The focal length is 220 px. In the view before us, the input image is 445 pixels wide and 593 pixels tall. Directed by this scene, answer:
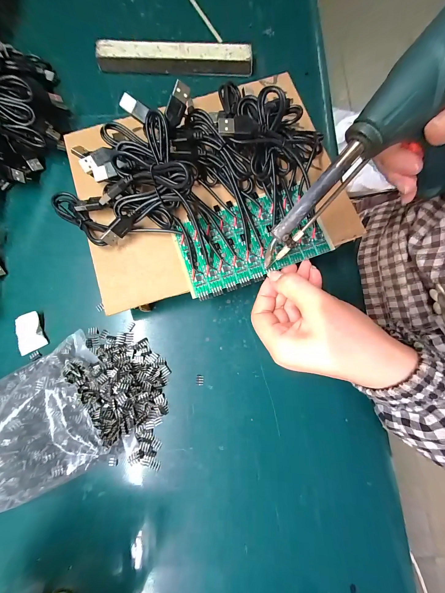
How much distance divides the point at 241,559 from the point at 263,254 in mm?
275

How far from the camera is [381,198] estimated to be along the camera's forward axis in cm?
31.9

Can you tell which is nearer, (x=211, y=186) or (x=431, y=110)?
(x=431, y=110)

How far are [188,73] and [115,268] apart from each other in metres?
0.287

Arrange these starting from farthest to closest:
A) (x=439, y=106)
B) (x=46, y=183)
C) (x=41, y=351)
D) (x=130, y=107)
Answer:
1. (x=46, y=183)
2. (x=41, y=351)
3. (x=130, y=107)
4. (x=439, y=106)

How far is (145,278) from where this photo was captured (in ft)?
0.685

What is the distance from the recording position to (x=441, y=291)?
20.7 cm

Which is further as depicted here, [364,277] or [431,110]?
[364,277]

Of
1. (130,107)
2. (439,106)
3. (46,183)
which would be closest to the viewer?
(439,106)

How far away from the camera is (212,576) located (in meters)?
0.195

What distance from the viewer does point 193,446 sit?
0.703 ft

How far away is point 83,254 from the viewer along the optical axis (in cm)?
25.6

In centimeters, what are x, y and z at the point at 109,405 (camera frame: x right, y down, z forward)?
(-10.7, 10.3, 21.0)

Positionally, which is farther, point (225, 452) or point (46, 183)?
point (46, 183)

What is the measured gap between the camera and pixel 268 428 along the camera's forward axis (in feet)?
0.698

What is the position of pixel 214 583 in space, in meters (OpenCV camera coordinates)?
(-0.007, 0.251, 0.193)

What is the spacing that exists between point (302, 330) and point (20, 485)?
266 mm

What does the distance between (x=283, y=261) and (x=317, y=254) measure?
0.033 metres

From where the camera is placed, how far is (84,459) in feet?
0.638

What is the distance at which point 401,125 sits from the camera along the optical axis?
0.469 ft

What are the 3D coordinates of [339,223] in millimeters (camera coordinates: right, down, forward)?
(115, -72, 218)

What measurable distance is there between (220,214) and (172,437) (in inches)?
8.79

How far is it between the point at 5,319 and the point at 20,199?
0.143 m
